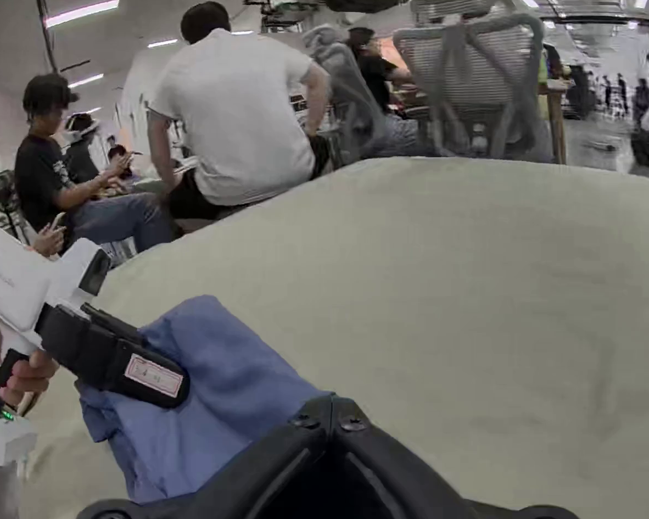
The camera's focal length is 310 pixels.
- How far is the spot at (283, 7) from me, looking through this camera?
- 220.1 in
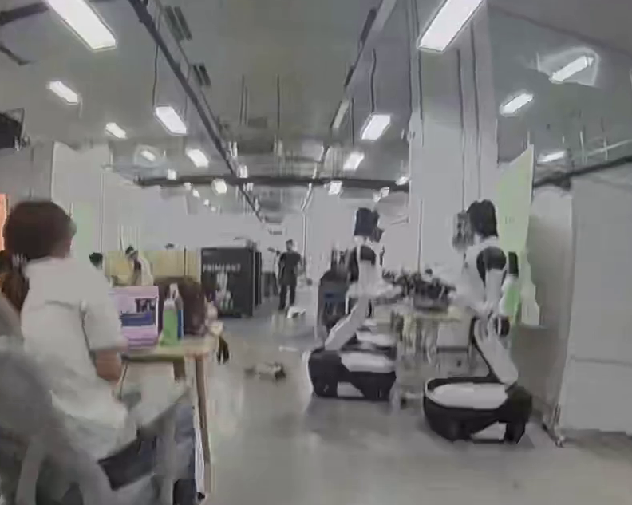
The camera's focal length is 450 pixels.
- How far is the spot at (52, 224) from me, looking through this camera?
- 45.4 in
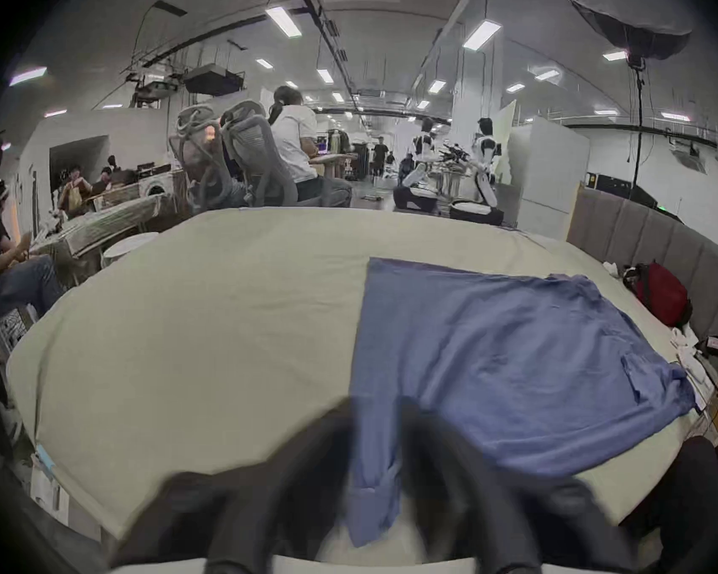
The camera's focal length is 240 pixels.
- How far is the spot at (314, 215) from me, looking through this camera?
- 36.2 in
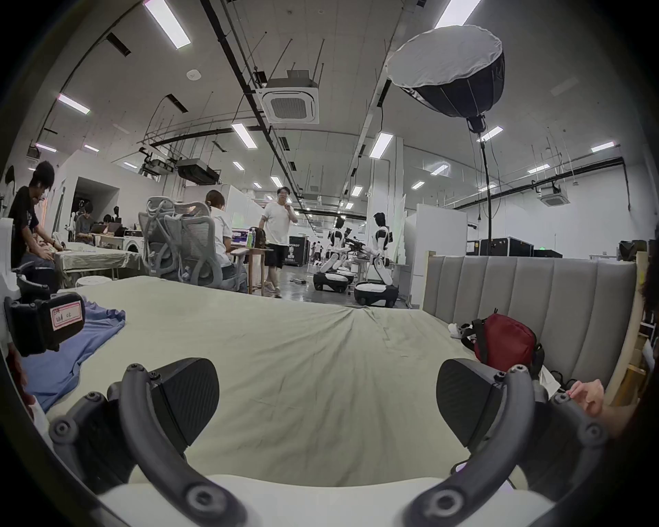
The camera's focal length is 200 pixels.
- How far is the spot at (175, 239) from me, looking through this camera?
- 46.3 in
